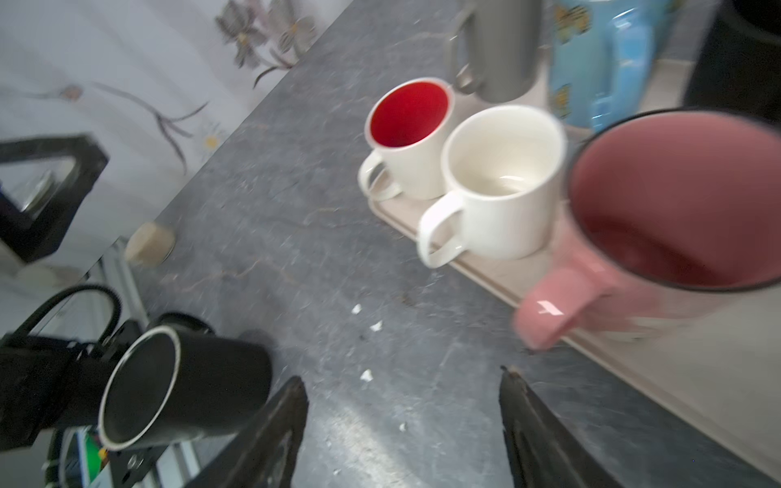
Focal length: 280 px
Question: Is the left half of the image free of the part of the beige tray near <709, 370>?
Answer: Yes.

Question: Starting at the middle of the photo, does the path to the beige tray near <709, 370> head towards or away from the right border?
Answer: Towards.

